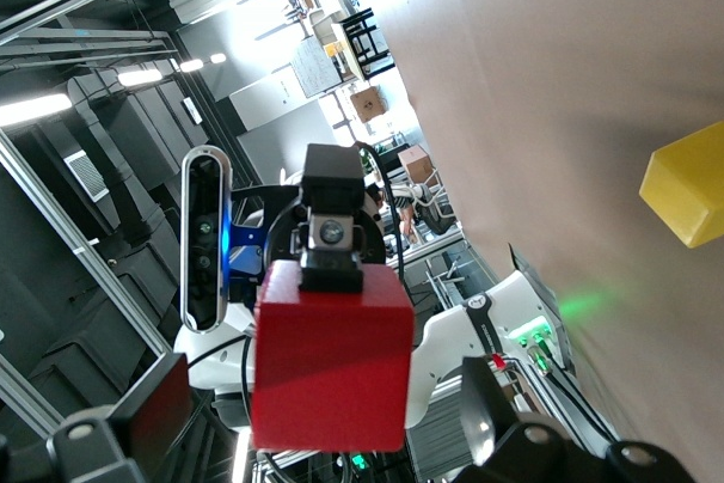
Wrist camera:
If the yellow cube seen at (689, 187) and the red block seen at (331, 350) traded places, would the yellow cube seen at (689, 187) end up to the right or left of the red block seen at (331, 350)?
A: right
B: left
B: left

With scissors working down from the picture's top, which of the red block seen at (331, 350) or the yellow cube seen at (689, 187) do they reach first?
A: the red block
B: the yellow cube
B: the yellow cube

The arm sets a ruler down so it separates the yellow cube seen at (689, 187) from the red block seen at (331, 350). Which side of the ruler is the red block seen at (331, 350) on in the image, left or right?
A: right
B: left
B: left

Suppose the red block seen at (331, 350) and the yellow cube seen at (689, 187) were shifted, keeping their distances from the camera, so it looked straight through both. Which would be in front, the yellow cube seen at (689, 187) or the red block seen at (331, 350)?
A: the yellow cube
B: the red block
B: the red block

